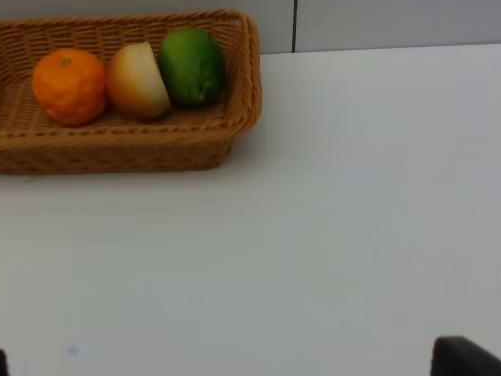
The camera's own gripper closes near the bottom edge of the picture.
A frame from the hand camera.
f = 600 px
Along the gripper's own axes, the green fruit at 190,56 is offset from the fingertips by 10 mm to the left, 5 mm up and 440 mm forward.
